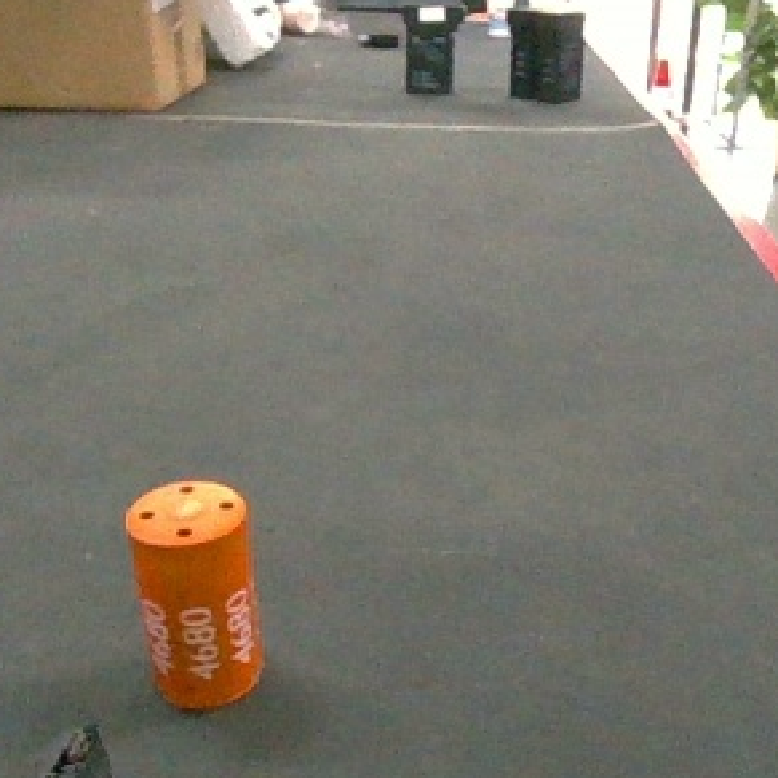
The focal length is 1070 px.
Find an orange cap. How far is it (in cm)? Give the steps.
Pixel: (196, 594)
Edge pixels: (180, 483), (220, 706)
Span in pixels = √((220 - 180)² + (706 - 483)²) = 227 px
Real span ≈ 8.9 cm
Distance from the camera = focal length · real span / span in pixels = 1070 · 8.9 / 227 = 42.0 cm
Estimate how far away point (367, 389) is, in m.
0.699
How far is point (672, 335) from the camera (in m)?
0.794
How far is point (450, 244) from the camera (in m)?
0.989
